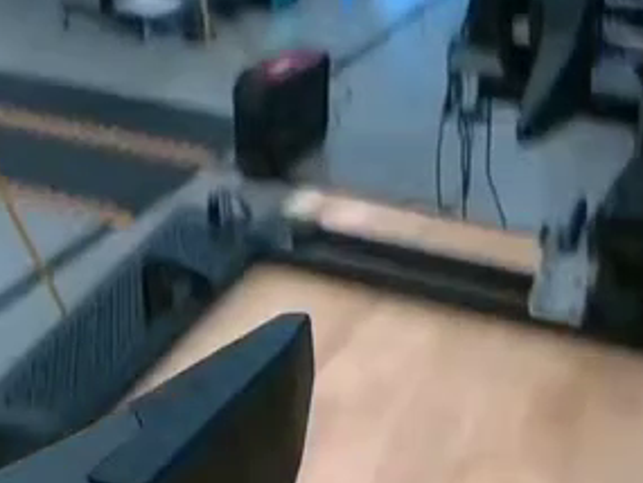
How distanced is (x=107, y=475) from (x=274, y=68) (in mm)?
2892

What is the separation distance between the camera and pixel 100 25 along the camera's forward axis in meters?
4.534

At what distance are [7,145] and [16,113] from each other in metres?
0.349

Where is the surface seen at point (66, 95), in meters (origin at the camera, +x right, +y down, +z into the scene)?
(-1.139, -0.664, 3.508)

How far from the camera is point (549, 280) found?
2.335ft

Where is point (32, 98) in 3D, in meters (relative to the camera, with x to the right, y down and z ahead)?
(-1.268, -0.642, 3.464)

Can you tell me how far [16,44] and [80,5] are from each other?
75.6 centimetres

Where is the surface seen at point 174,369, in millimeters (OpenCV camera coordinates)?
(-117, 105, 628)

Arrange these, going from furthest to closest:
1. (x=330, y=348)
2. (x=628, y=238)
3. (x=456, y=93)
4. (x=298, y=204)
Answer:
(x=456, y=93)
(x=298, y=204)
(x=330, y=348)
(x=628, y=238)

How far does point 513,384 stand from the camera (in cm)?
61.1

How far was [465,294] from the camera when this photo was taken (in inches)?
27.69

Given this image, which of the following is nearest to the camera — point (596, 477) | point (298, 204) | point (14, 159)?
point (596, 477)

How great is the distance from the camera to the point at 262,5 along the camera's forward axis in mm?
4920

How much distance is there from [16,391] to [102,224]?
1.553m

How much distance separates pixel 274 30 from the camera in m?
4.587

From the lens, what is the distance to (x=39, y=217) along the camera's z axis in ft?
8.254

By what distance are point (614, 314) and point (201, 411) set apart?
65.0cm

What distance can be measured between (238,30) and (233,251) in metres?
4.071

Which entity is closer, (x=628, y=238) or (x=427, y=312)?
(x=628, y=238)

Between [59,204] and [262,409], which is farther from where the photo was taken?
[59,204]

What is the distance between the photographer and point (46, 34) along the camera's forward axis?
4.334 m

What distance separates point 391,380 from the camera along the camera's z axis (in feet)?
2.028

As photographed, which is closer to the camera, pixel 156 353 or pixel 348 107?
pixel 156 353
